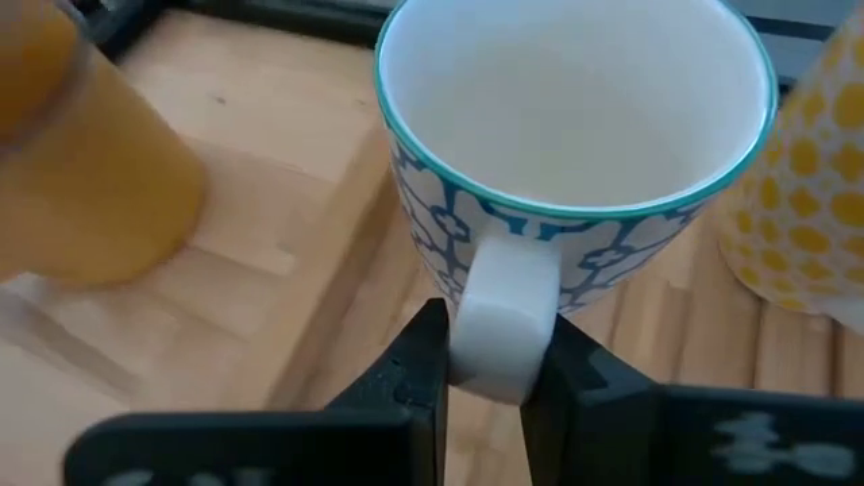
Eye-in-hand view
Which direction, as seen by the camera, would carry the blue-patterned mug at pixel (577, 110) toward the flowered mug at pixel (793, 207) rather than away from it: left or right? Answer in JSON.
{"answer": "right"}
To get the flowered mug at pixel (793, 207) sliding toward the handle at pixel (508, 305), which side of it do I hit, right or left, camera view? Answer in JSON.
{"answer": "right"}
Treating the image as a 2D array with row 0 at the bottom, is the blue-patterned mug at pixel (577, 110) in a lower-numbered row than the flowered mug at pixel (793, 207)? Answer in JSON.
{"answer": "no"}
If this image were displayed normally, would the blue-patterned mug at pixel (577, 110) show up on the left or right half? Answer in JSON.
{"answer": "right"}
A rope from the camera is just long enough to reach the blue-patterned mug at pixel (577, 110). Would it reach the handle too? Answer in JSON.
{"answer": "yes"}
